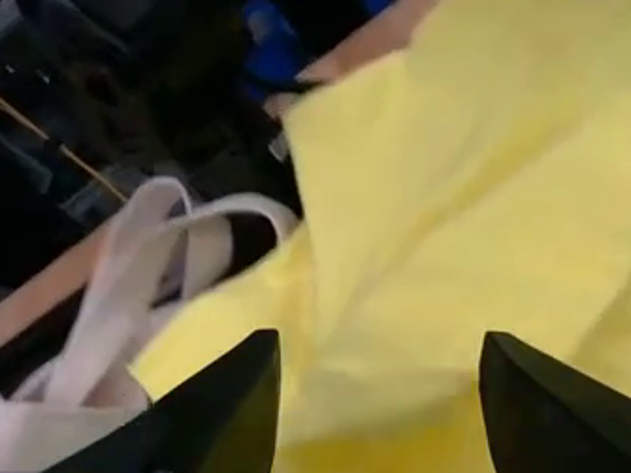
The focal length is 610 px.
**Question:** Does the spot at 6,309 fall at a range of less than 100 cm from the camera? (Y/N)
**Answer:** Y.

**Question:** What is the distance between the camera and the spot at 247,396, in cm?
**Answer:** About 7.9 cm.

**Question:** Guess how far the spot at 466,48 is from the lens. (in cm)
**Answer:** About 20.4 cm.

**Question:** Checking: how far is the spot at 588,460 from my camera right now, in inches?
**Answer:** About 2.8 in.

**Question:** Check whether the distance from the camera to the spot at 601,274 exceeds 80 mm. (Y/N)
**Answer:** Y.

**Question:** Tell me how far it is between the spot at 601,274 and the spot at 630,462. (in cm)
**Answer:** About 9.4 cm.

